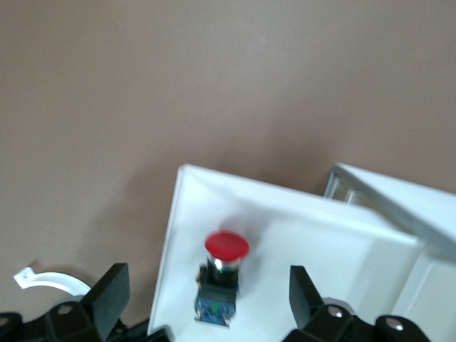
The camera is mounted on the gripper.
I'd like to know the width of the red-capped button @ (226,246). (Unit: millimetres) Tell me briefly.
The red-capped button @ (226,246): about 37 mm.
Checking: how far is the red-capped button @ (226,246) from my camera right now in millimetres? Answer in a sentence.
I'd say 237 mm.
